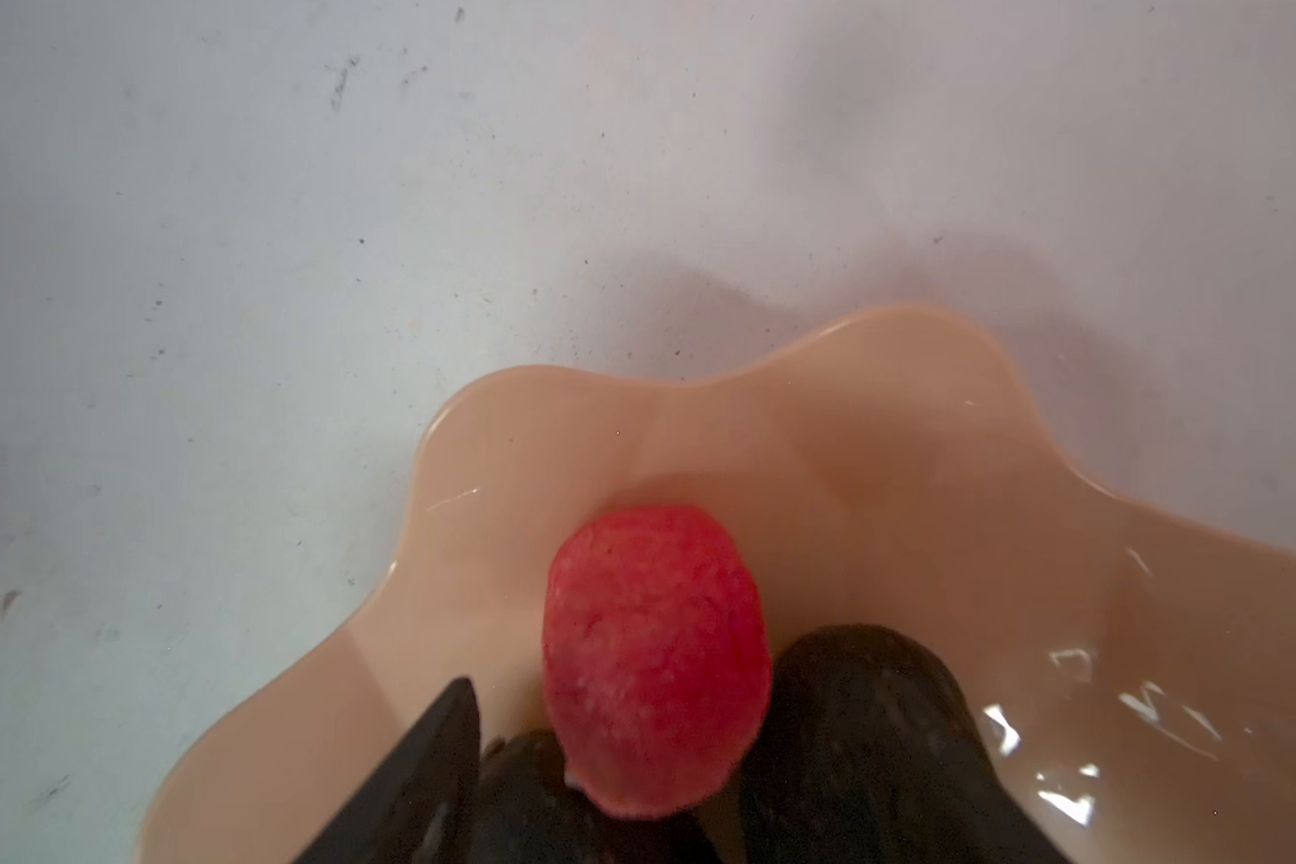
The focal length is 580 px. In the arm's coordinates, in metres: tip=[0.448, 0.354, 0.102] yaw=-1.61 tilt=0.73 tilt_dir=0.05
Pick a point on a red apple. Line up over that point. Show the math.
Red apple: pixel (653, 663)
Going straight down, the gripper lands at: (669, 685)
Offset right in the picture ≈ -0.003 m
Offset up in the picture ≈ 0.004 m
Picture right, in the arm's axes = (cos(yaw), sin(yaw)) = (cos(-1.61), sin(-1.61)) = (-0.039, -0.999)
Picture up, in the arm's axes = (-sin(yaw), cos(yaw)) = (0.999, -0.039)
Move = offset right × picture right + offset up × picture up = -0.003 × (-0.039, -0.999) + 0.004 × (0.999, -0.039) = (0.004, 0.003) m
Target = tip + move = (0.448, 0.354) + (0.004, 0.003) = (0.452, 0.357) m
Length of the move = √(0.004² + 0.003²) = 0.005 m
Lined up to begin with (within 0.02 m)? 0.005 < 0.02, so yes
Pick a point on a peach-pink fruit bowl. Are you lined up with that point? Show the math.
Peach-pink fruit bowl: pixel (946, 447)
Going straight down, the gripper lands at: (669, 685)
Offset right in the picture ≈ 0.064 m
Offset up in the picture ≈ 0.044 m
Picture right, in the arm's axes = (cos(yaw), sin(yaw)) = (cos(-1.61), sin(-1.61)) = (-0.039, -0.999)
Picture up, in the arm's axes = (-sin(yaw), cos(yaw)) = (0.999, -0.039)
Move = offset right × picture right + offset up × picture up = 0.064 × (-0.039, -0.999) + 0.044 × (0.999, -0.039) = (0.041, -0.066) m
Target = tip + move = (0.448, 0.354) + (0.041, -0.066) = (0.489, 0.288) m
Length of the move = √(0.041² + (-0.066)²) = 0.078 m
Lined up (within 0.02 m)? 0.078 ≥ 0.02, so no
